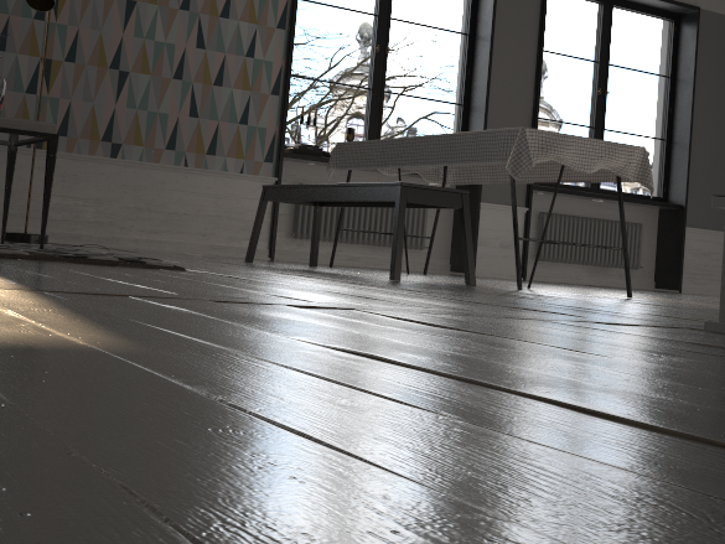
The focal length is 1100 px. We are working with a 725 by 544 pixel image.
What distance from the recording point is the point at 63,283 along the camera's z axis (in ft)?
7.46

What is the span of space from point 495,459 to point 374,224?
795cm

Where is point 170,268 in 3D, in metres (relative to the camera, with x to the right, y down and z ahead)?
(-0.65, -0.01, 3.74)

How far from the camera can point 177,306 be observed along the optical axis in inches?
71.1

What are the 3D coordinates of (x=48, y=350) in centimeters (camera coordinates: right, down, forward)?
(-29, 7, 103)

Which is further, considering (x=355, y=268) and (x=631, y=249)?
(x=631, y=249)

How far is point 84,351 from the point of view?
1051mm

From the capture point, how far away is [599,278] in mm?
9877

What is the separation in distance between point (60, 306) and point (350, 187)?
12.9ft

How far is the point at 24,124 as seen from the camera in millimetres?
4127

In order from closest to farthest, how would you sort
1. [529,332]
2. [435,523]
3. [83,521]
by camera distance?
[83,521], [435,523], [529,332]

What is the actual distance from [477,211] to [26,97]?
363cm

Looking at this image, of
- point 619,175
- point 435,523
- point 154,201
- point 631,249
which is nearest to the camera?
point 435,523

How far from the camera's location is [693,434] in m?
0.84

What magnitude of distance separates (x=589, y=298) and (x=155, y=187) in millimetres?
3545

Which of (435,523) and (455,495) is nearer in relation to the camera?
(435,523)

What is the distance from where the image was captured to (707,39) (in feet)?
32.9

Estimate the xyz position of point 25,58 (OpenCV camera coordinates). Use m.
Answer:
(-2.18, -1.37, 6.97)

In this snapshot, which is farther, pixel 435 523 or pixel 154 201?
pixel 154 201

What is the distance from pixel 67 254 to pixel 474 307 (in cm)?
161

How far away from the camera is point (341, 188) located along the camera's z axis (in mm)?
5581

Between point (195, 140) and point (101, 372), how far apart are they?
22.4 feet

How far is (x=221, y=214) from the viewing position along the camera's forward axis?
7.72 metres
